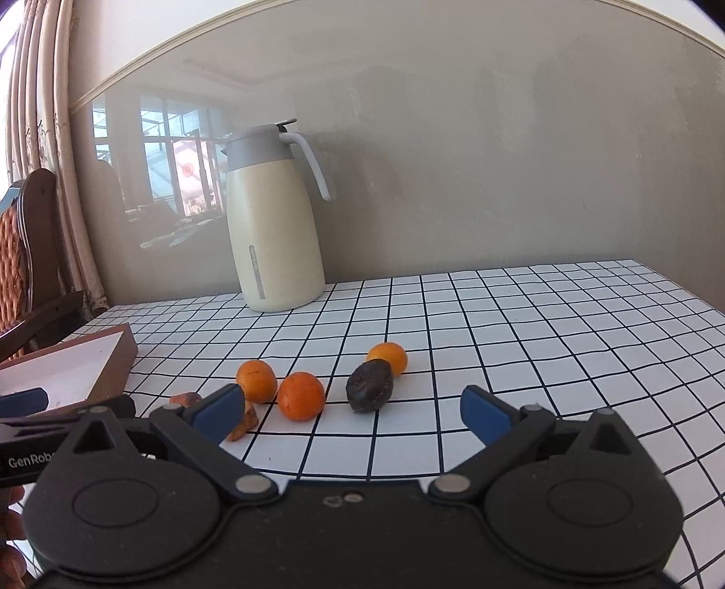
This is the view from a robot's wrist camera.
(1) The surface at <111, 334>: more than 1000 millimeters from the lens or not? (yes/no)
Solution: no
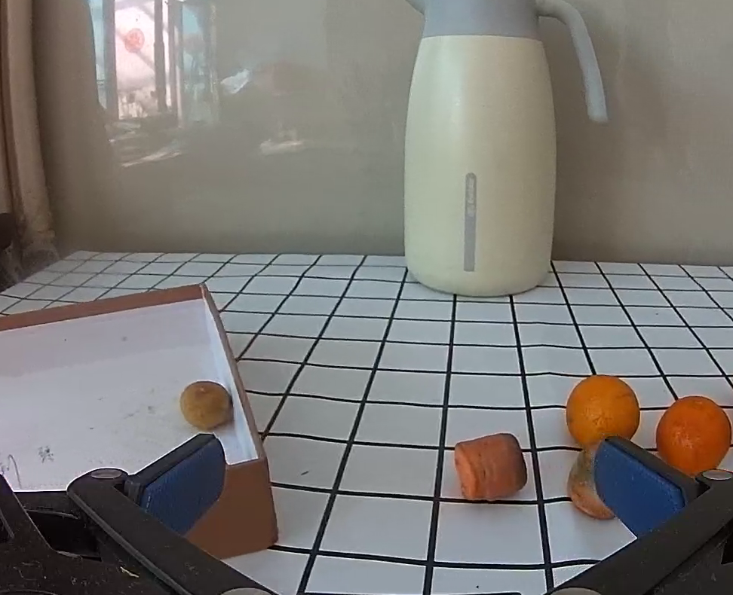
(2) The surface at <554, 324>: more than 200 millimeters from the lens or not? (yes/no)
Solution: yes
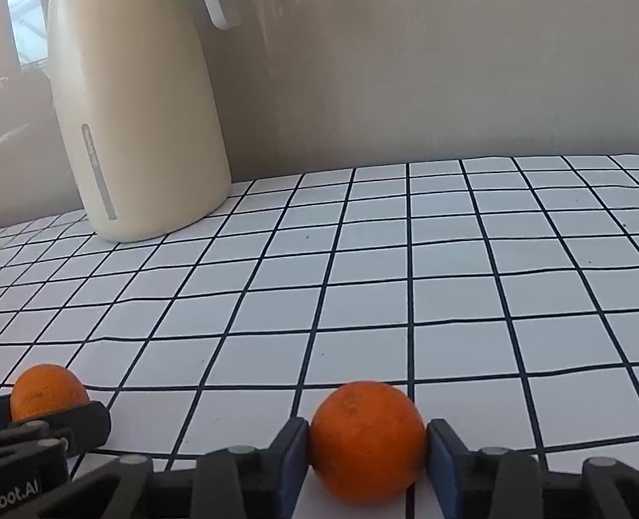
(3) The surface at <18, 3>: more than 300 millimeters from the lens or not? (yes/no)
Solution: yes
